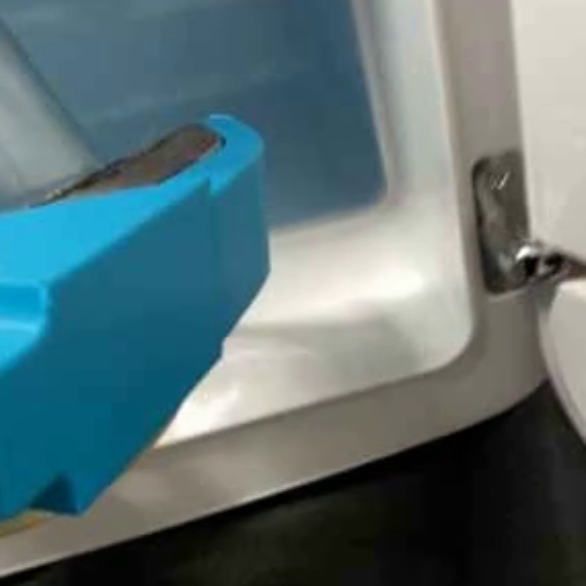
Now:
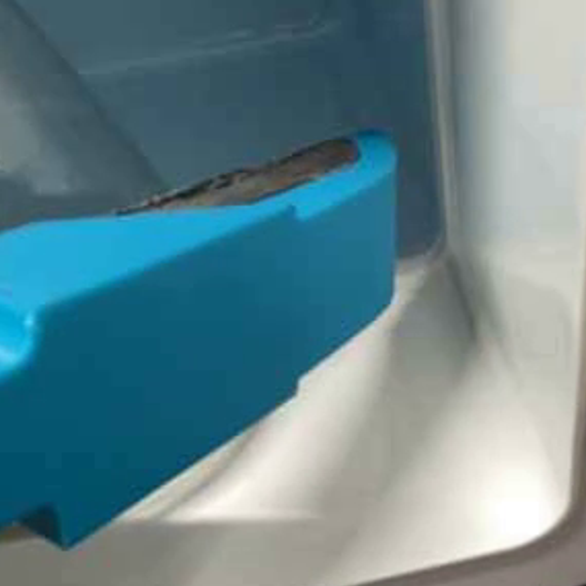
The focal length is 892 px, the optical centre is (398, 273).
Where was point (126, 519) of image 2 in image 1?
hidden
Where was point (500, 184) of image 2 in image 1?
[407, 107]
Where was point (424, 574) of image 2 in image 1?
[375, 391]
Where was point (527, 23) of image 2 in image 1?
out of view
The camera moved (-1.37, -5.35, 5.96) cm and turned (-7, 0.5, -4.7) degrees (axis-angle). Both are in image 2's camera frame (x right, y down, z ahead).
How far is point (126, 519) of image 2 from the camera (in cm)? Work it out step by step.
Same point in image 1: hidden, so can't triangulate
Depth by eye: about 17.6 cm
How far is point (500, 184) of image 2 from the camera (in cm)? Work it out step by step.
Same point in image 1: (407, 107)
Lens distortion: small
Without the rotation = (407, 107) rotated by (7, -0.5, 4.7) degrees = (418, -8)
Disparity in y = -8 - 184 = -192 px
Pixels from centre = -8 - 273 = -281 px
Depth = (focal length * move down - pixels from centre * move ahead) / disparity = (892 * (-5.35) - (-281) * 5.96) / (-192) = (-4772.2 - (-1674.76)) / (-192) = -3097.44 / (-192) = 16.1 cm
